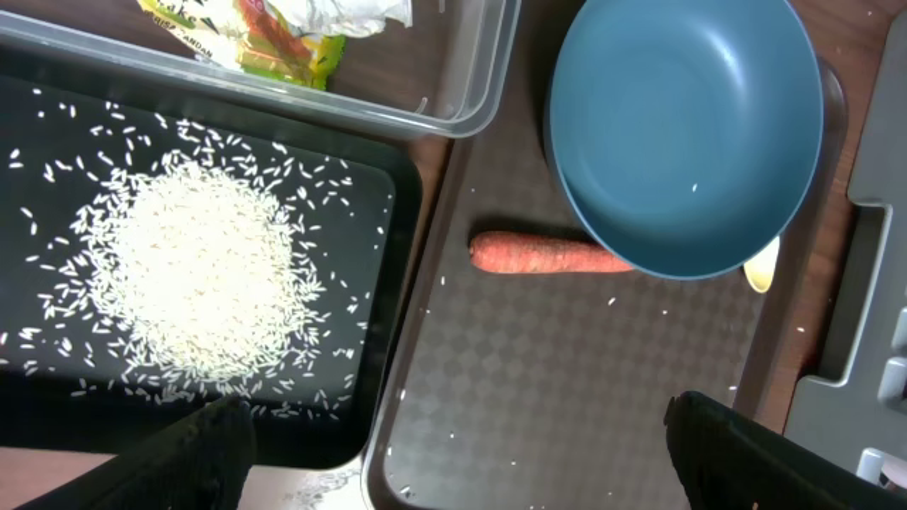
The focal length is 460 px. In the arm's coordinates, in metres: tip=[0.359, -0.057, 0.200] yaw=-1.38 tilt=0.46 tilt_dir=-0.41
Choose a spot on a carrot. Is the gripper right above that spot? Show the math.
Carrot: at (505, 252)
Going straight down, the gripper lands at: (367, 282)
Error right in the image ≈ 0.081 m
Error up in the image ≈ 0.021 m
Image right, in the arm's axes = (cos(yaw), sin(yaw)) = (cos(-1.38), sin(-1.38)) = (0.190, -0.982)
Image up, in the arm's axes = (-sin(yaw), cos(yaw)) = (0.982, 0.190)
Move = error right * image right + error up * image up = 0.081 * (0.190, -0.982) + 0.021 * (0.982, 0.190) = (0.036, -0.076) m
Goal = tip + move = (0.359, -0.057) + (0.036, -0.076) = (0.395, -0.133) m
Distance to move = sqrt(0.036^2 + (-0.076)^2) = 0.084 m
Lined up (within 0.02 m)? 0.084 >= 0.02, so no
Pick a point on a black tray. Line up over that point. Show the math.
Black tray: at (102, 422)
Going straight down, the gripper lands at: (367, 282)
Error right in the image ≈ -0.148 m
Error up in the image ≈ -0.074 m
Image right, in the arm's axes = (cos(yaw), sin(yaw)) = (cos(-1.38), sin(-1.38)) = (0.190, -0.982)
Image up, in the arm's axes = (-sin(yaw), cos(yaw)) = (0.982, 0.190)
Move = error right * image right + error up * image up = -0.148 * (0.190, -0.982) + (-0.074) * (0.982, 0.190) = (-0.101, 0.131) m
Goal = tip + move = (0.359, -0.057) + (-0.101, 0.131) = (0.258, 0.074) m
Distance to move = sqrt((-0.101)^2 + 0.131^2) = 0.165 m
Lined up before moving (within 0.02 m)? 0.165 >= 0.02, so no
